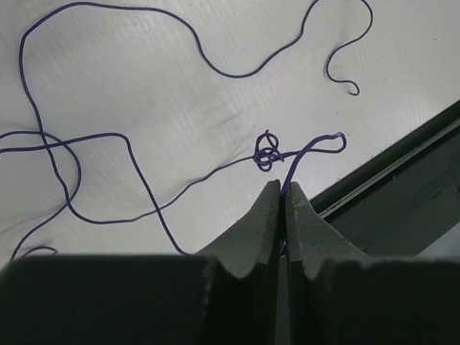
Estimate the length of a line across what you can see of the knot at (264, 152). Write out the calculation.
Physical size ≈ 2.6 cm
Edges: (253, 160), (277, 144)
Size in the image = √((277 - 253)² + (160 - 144)²) = 29 px
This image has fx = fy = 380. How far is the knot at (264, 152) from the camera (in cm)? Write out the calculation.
Distance = focal length · physical size / size in the image = 380 · 2.6 / 29 = 34.1 cm
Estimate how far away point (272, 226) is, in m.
0.10
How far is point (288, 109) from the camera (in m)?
0.33
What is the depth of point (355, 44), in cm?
34.1
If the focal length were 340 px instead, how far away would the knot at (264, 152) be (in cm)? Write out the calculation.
Distance = focal length · physical size / size in the image = 340 · 2.6 / 29 = 30.5 cm
